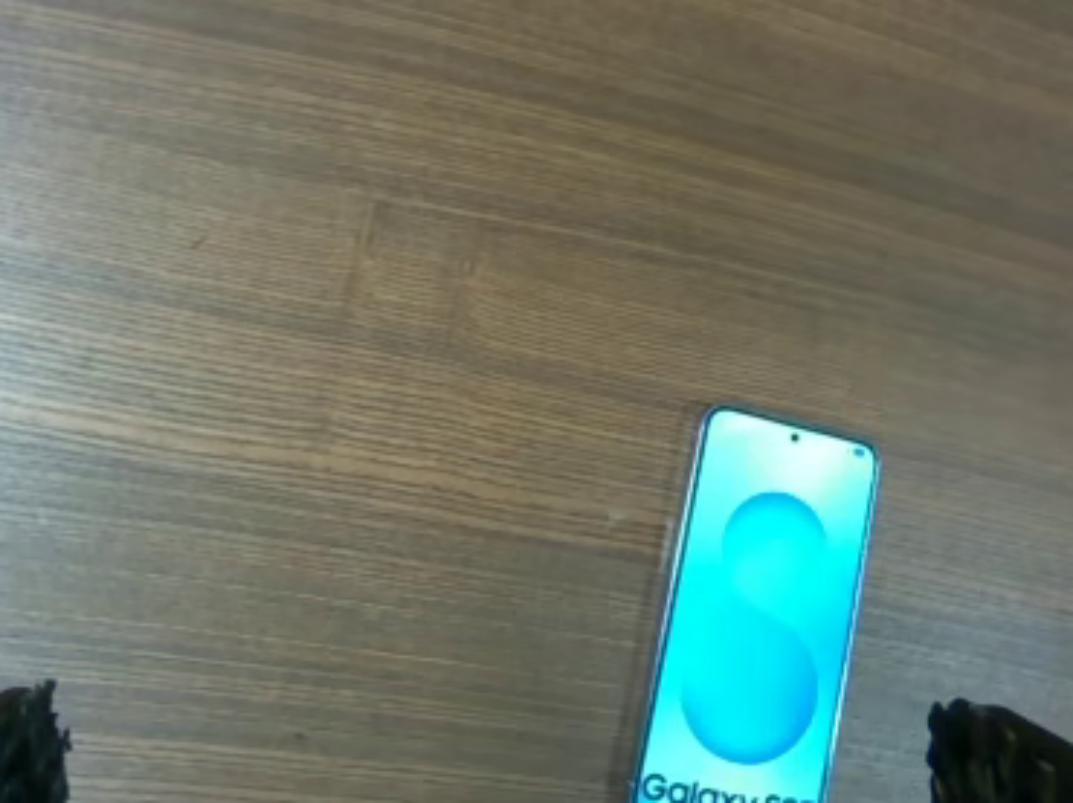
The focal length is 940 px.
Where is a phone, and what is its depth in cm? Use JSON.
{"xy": [732, 775], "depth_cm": 32.2}
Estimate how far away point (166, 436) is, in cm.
30.1
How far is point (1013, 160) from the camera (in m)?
0.385
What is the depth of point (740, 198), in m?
0.355
